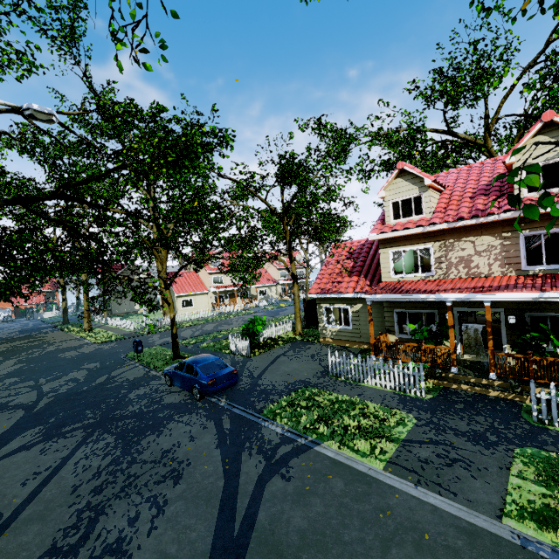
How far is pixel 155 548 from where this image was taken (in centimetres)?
525

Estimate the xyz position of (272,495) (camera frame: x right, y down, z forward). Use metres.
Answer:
(-0.15, 4.85, 6.27)

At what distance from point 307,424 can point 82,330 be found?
3741 centimetres

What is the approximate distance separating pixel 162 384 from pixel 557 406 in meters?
15.3

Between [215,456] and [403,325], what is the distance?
16237mm

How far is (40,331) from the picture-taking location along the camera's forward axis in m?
39.0

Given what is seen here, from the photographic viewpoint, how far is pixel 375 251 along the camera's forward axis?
17516 mm

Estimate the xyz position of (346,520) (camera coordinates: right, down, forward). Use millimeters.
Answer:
(1314, 4732, 5496)

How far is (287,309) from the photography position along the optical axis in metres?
39.7

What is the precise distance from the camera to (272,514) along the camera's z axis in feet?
18.9

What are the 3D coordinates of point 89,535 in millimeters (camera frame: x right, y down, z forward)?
(-3831, 5170, 5637)

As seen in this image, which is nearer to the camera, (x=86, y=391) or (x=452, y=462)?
(x=452, y=462)

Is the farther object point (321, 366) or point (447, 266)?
point (321, 366)

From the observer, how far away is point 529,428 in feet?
25.2

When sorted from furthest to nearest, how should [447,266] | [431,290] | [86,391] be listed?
[86,391], [447,266], [431,290]

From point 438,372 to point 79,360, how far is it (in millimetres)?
22861

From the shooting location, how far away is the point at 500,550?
4.69 metres

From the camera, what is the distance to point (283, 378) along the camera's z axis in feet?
42.6

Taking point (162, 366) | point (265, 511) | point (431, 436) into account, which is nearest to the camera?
point (265, 511)

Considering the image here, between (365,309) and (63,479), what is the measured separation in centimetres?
1430

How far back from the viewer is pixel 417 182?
12945 millimetres

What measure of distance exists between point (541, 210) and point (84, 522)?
621 inches

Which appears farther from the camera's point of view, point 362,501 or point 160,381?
point 160,381
